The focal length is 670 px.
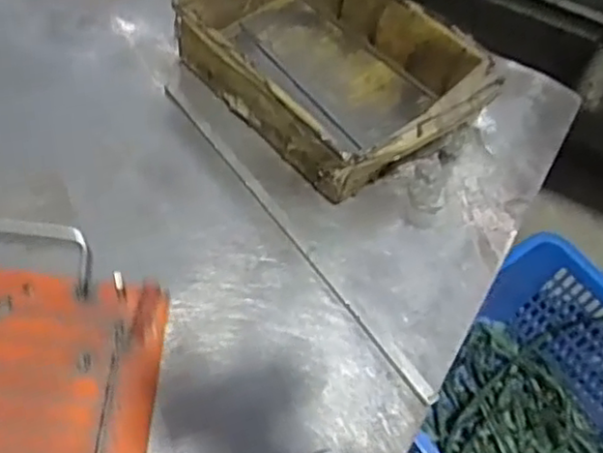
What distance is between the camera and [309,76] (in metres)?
0.653

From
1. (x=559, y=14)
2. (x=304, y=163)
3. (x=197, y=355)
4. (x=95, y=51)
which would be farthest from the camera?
(x=559, y=14)

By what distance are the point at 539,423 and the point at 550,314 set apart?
0.599 ft

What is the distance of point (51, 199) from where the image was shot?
0.547 meters

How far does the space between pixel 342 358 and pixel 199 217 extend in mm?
165

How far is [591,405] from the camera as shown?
3.938 ft

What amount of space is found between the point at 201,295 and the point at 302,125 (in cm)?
15.9

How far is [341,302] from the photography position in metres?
0.540

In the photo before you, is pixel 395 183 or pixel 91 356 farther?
pixel 395 183

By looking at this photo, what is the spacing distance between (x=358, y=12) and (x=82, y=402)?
440 mm

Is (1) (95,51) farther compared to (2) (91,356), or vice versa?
(1) (95,51)

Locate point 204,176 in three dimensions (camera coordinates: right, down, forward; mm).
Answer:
(-87, -44, 586)

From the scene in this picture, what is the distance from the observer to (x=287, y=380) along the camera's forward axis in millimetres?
514

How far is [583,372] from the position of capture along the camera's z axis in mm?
1191

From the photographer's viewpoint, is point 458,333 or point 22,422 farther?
point 458,333

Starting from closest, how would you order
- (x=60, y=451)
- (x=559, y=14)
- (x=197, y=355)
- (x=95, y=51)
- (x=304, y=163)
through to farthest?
(x=60, y=451), (x=197, y=355), (x=304, y=163), (x=95, y=51), (x=559, y=14)

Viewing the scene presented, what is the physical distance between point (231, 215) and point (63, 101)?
0.680 ft

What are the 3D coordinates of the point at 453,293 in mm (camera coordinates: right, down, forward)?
(120, 53, 566)

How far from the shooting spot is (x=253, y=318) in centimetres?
53.0

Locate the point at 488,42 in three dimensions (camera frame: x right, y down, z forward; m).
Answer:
(0.452, -0.454, 1.706)

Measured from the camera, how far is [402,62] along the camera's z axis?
0.659 metres

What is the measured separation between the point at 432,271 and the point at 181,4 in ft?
1.032

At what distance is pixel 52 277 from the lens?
0.503 meters
